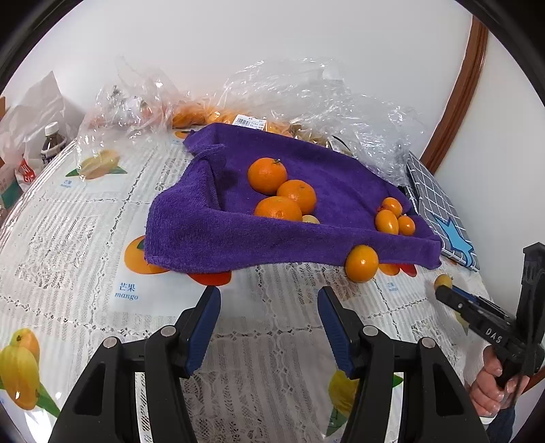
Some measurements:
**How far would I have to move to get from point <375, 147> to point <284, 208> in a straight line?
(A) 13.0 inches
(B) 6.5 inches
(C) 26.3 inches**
A

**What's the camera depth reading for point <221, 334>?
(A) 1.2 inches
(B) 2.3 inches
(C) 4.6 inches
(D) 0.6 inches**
C

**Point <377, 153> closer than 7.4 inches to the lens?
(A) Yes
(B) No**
B

